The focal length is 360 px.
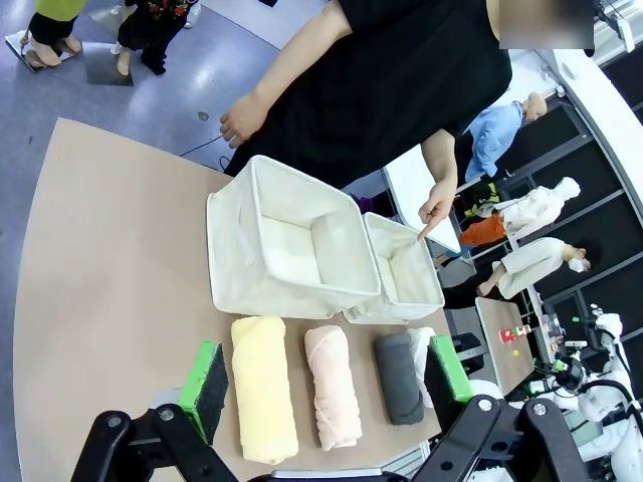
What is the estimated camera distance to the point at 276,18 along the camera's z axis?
2.725 meters

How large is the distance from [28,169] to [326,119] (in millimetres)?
1199

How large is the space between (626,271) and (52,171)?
4.937 m

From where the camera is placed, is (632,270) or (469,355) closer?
(469,355)

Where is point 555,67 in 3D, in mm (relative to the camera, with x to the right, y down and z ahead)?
(3191, -2431, 3795)

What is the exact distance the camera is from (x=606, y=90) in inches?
132.07

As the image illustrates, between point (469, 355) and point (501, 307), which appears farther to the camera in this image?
point (501, 307)

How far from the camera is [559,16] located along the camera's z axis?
46.3 cm

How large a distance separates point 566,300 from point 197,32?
185.11 inches

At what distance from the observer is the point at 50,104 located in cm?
122.0

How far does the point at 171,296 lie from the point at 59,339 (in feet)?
0.586

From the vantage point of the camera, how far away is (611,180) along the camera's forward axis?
11.398 ft

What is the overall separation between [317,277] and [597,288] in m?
4.345

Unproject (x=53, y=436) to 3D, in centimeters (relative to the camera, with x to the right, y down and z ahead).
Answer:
(-29.5, 21.0, 28.6)

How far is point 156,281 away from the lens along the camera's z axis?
0.483 meters

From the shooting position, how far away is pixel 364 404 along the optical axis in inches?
27.39

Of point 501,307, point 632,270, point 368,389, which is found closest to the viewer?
point 368,389

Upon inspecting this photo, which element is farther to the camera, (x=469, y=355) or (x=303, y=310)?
(x=469, y=355)

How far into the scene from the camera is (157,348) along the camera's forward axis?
1.445 feet

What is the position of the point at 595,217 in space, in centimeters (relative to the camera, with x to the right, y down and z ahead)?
(341.9, -36.5, 361.3)

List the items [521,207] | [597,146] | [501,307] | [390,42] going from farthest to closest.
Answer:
[597,146], [521,207], [501,307], [390,42]

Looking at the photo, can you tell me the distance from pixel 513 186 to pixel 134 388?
513.9 cm

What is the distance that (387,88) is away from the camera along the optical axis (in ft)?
2.137
